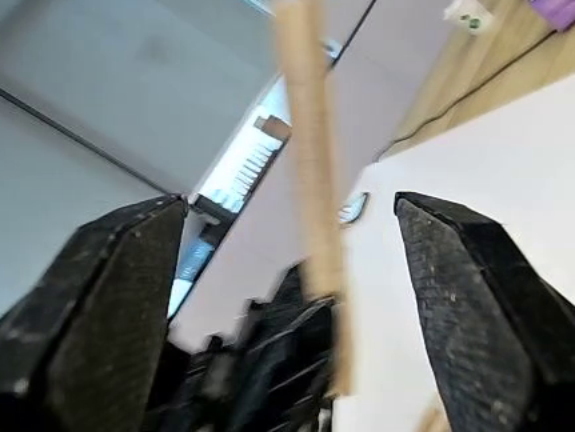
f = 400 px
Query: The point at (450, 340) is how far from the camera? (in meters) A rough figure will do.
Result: Around 0.07 meters
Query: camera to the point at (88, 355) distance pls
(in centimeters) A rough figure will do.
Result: Around 6 centimeters
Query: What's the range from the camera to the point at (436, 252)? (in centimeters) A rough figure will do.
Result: Around 8 centimeters
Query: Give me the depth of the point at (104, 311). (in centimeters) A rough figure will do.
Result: Around 6 centimeters
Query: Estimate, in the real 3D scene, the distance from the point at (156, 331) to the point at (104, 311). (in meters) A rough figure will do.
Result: Around 0.02 meters
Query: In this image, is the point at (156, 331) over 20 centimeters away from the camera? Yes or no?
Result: No
